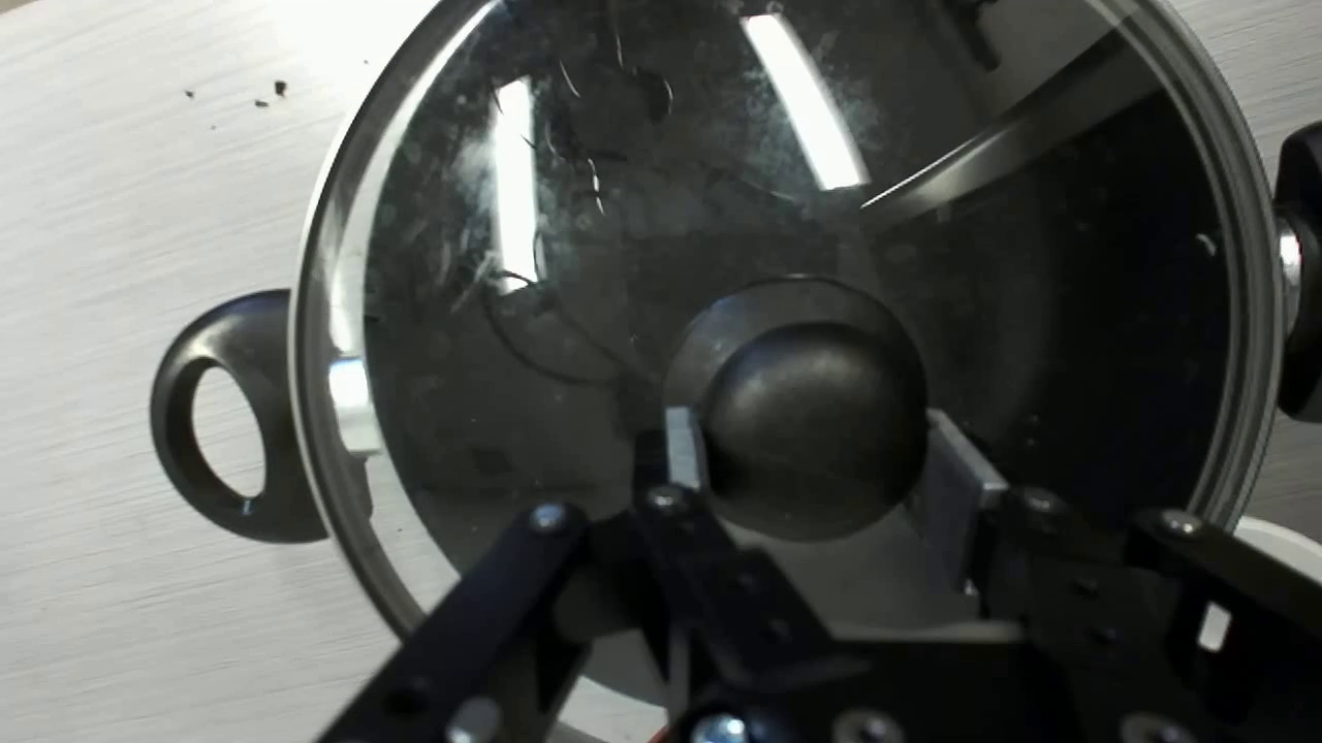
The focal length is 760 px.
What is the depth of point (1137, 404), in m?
0.21
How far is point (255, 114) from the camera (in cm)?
32.1
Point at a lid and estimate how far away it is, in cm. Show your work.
Location: (806, 218)
Opposite edges: (295, 315), (1280, 311)
Size in pixels = sqrt((1280 - 295)^2 + (315 - 311)^2) = 985 px
Actual size ≈ 26.1 cm
Distance = focal length * actual size / size in pixels = 760 * 26.1 / 985 = 20.1 cm
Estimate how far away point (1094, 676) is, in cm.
8.0
